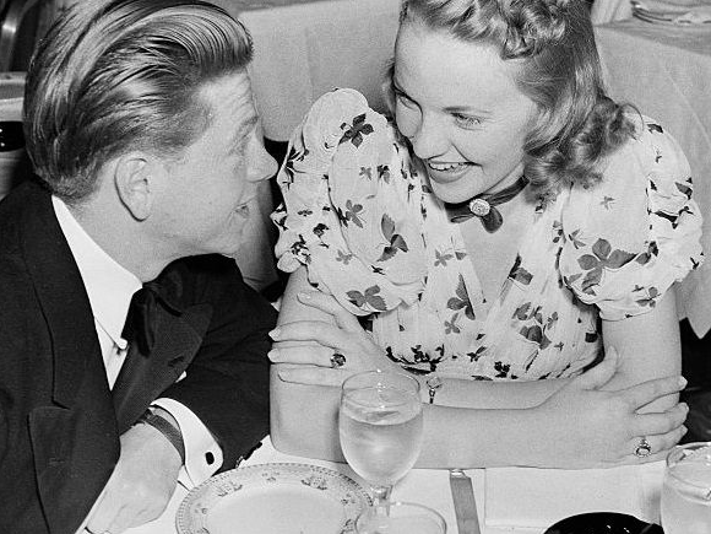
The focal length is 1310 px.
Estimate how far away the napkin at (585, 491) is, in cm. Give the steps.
Endpoints: (483, 500), (660, 491)
Actual size ≈ 18.6 cm
Size in the image = √((660 - 483)² + (500 - 491)²) = 177 px
Depth = focal length · actual size / size in the image = 1310 · 18.6 / 177 = 137.7 cm
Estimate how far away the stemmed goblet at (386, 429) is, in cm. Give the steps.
Endpoints: (383, 370), (376, 505)
Actual size ≈ 12.9 cm
Size in the image = √((383 - 376)² + (505 - 370)²) = 135 px
Depth = focal length · actual size / size in the image = 1310 · 12.9 / 135 = 125.2 cm
